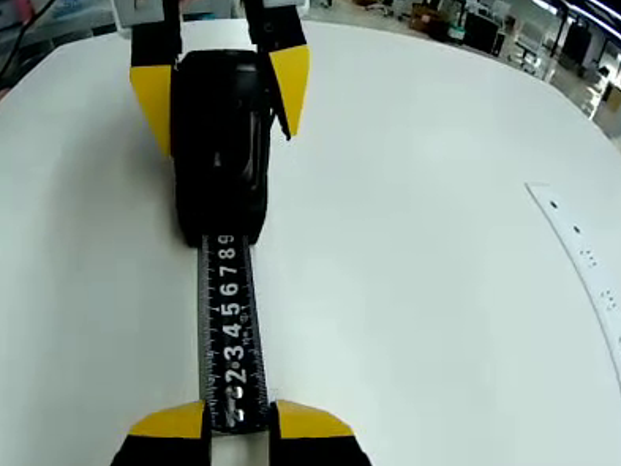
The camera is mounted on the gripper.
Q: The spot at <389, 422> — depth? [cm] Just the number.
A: 13
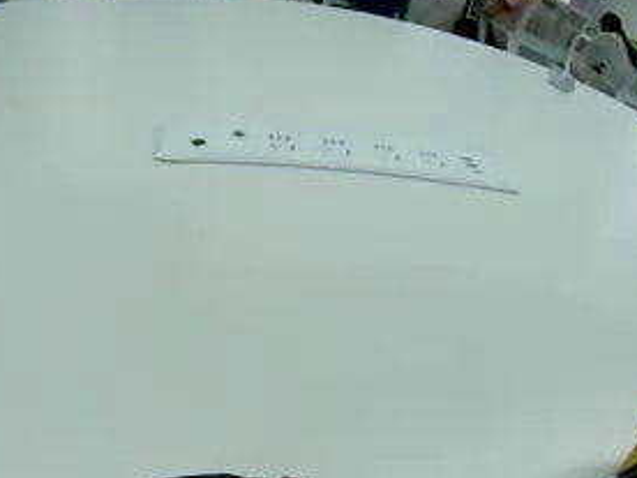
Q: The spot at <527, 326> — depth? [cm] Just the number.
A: 27
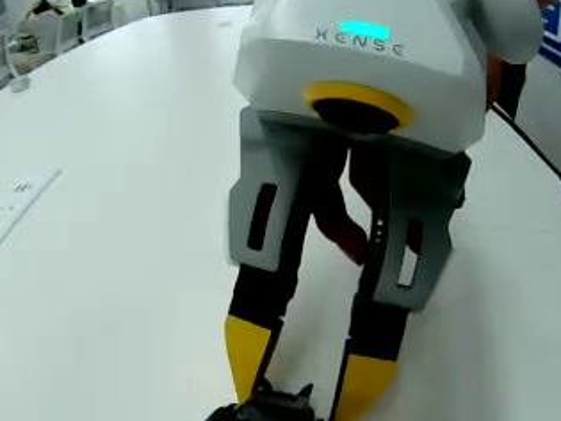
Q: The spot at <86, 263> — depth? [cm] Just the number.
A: 25
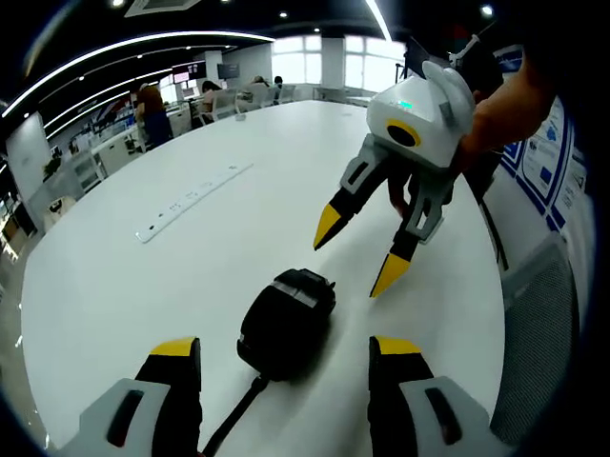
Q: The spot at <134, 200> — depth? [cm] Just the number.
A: 37
